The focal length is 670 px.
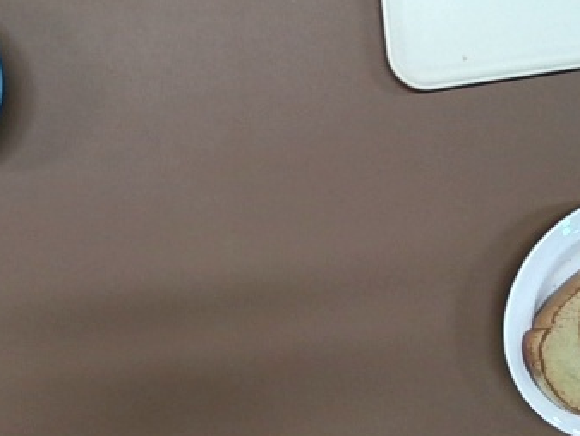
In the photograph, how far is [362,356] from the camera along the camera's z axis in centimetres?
59.4

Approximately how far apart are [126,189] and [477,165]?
0.30 m

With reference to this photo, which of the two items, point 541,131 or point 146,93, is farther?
point 541,131

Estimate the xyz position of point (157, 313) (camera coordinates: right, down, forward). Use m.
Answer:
(-0.115, 0.083, 0.564)

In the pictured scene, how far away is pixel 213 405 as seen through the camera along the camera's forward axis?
0.58 m

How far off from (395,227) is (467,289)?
0.09m

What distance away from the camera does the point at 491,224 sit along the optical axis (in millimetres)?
596

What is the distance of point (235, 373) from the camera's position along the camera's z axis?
1.904 feet

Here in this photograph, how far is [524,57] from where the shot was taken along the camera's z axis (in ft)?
1.90

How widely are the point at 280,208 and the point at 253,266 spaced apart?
2.17 inches

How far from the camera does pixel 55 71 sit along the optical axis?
0.53m

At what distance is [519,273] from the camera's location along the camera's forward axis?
57.4cm

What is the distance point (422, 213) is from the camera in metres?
0.59

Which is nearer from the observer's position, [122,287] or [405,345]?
[122,287]

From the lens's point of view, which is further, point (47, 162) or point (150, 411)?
point (150, 411)

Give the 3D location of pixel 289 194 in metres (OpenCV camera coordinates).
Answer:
(-0.002, -0.019, 0.568)

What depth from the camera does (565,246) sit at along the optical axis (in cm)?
58.4

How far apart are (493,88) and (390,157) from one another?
0.10 m

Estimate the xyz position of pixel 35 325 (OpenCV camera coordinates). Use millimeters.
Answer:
(-220, 93, 551)

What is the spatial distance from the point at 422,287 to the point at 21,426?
0.38 meters

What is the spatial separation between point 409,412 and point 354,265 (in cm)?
14.7
